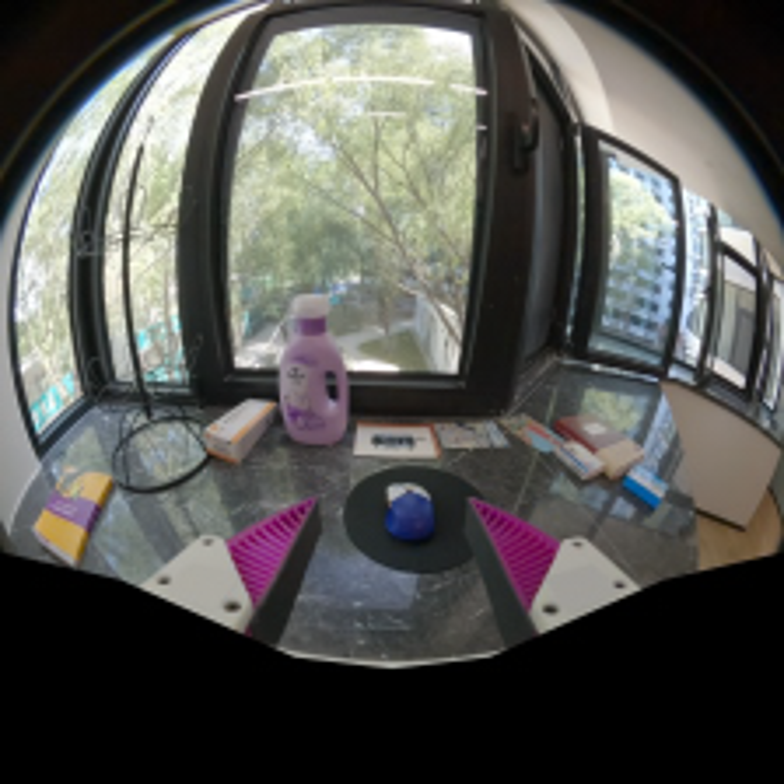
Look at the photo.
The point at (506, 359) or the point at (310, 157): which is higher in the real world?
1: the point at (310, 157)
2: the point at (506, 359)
1
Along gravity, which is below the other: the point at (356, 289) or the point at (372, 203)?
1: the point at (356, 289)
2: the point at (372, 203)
1
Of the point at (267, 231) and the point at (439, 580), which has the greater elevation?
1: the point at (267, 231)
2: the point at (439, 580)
1
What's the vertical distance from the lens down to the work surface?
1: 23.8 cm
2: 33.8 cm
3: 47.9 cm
2
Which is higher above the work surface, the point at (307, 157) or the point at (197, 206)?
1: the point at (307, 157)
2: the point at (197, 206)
1
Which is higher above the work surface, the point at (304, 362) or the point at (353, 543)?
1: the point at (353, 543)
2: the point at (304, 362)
2
